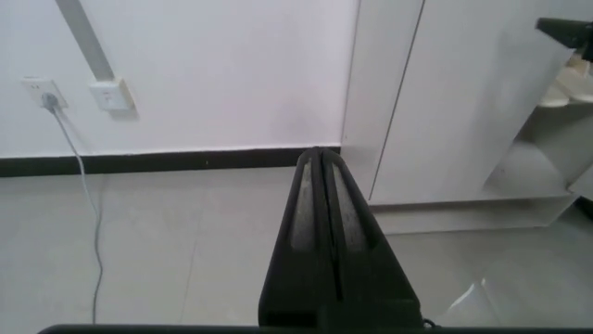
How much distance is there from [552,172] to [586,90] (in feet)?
0.58

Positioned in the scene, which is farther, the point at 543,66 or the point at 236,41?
the point at 236,41

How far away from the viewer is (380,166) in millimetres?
502

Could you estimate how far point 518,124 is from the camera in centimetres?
46.7

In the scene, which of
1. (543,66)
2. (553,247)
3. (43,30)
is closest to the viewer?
(543,66)

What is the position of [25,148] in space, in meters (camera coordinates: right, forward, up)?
(-0.625, 0.699, 0.052)

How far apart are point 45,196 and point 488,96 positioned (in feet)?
3.07

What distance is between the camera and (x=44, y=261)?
621mm

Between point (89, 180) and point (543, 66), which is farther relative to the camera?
point (89, 180)

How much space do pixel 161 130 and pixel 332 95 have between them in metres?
0.40

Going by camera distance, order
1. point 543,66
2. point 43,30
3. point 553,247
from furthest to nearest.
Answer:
point 553,247 → point 43,30 → point 543,66

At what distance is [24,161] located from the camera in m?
0.72

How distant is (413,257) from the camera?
2.113 ft

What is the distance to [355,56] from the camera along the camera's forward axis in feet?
1.90

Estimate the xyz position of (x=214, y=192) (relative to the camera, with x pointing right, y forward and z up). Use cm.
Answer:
(-19.3, 73.5, -5.2)

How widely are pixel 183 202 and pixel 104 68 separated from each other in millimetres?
323

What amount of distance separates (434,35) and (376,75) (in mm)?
124

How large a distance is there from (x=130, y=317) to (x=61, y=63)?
498mm

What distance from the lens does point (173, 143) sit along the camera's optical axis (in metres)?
0.72

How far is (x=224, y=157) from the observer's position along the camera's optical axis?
0.75 metres

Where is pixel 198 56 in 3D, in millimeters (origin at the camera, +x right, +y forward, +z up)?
(-185, 588, 224)

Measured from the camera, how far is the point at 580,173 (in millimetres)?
563

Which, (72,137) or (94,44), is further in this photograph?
(72,137)
